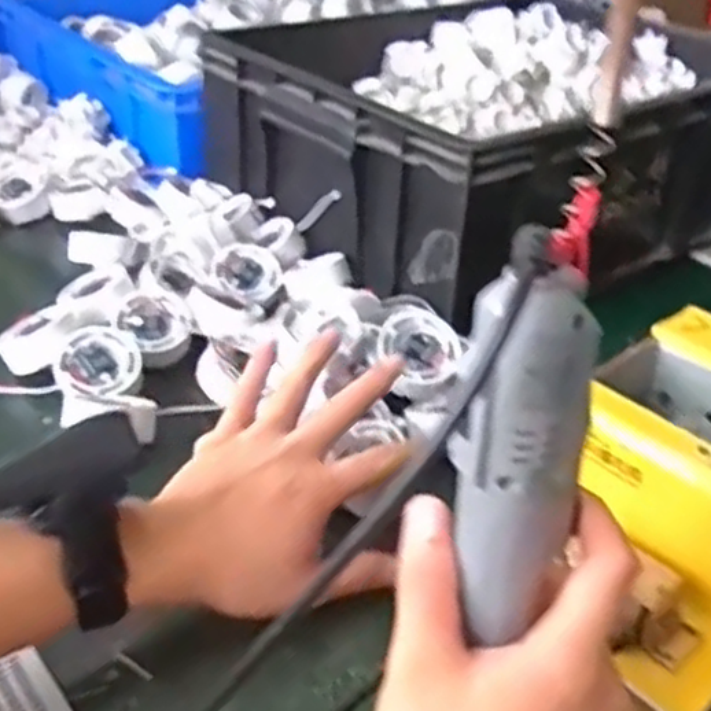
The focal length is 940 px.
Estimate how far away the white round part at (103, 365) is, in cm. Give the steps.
Opposite edges: (52, 364), (143, 364)
Real size: about 6.2 cm
Apparent size = 143 - 52 = 91 px
Distance = focal length * real size / apparent size = 940 * 6.2 / 91 = 64.0 cm
